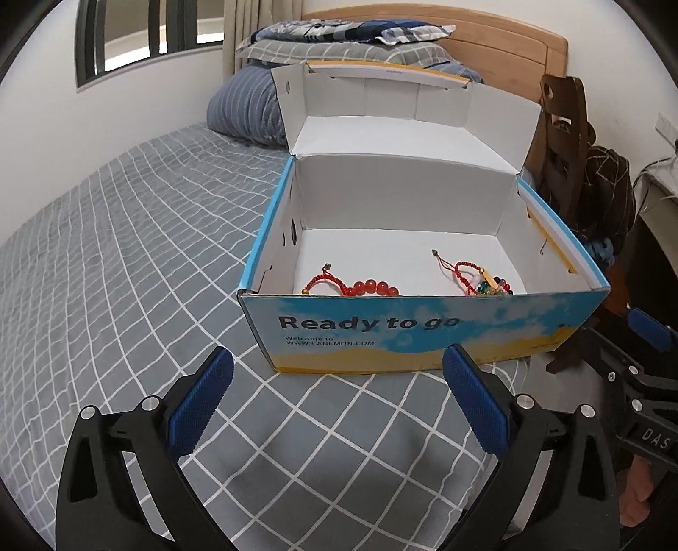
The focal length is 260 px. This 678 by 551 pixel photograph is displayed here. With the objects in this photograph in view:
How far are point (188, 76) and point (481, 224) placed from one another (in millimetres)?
1233

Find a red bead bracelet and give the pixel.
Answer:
(375, 288)

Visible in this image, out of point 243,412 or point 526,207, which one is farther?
point 526,207

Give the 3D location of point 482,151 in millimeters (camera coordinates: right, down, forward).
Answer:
(238, -208, 344)

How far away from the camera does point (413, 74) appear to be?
1.216 ft

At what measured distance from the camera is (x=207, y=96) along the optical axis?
33.73 inches

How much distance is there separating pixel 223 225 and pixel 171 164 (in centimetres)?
53.5

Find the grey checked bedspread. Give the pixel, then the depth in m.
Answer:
[127,263], 0.342 m

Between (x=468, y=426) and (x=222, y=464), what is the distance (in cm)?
21.3

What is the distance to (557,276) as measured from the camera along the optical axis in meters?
0.23

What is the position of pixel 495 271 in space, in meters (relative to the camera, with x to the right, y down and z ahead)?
(0.227, -0.011, 0.327)

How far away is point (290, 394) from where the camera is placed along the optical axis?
209 mm

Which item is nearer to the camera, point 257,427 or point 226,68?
point 257,427

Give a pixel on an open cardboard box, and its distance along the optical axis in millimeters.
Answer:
(424,335), 180 millimeters

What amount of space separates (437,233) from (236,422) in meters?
0.36

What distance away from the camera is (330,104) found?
0.43m

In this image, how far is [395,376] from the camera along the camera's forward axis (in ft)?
0.74

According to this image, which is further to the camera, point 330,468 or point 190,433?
point 330,468

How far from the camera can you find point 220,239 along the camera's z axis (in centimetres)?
37.5

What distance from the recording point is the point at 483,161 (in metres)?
0.31
